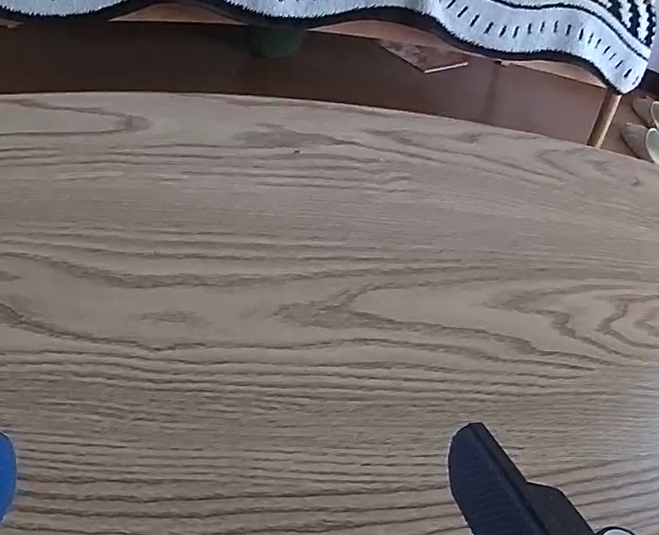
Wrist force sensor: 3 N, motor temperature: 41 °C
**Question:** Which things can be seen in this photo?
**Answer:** There is a wooden tabletop, a patterned fabric, a brown floor, a dark gripper finger and part of something blue at the left edge.

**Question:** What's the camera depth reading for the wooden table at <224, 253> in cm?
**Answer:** 28.2

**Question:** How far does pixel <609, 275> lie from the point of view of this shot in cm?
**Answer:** 34.2

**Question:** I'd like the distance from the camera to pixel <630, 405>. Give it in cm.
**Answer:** 26.9

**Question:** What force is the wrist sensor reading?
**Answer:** The wrist force sensor reads 3 N.

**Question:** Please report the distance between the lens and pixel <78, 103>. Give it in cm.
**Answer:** 35.5

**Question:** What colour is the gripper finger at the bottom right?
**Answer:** Black or very dark navy

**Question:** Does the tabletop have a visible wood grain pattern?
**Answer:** Yes, wavy wood grain runs across the tabletop.

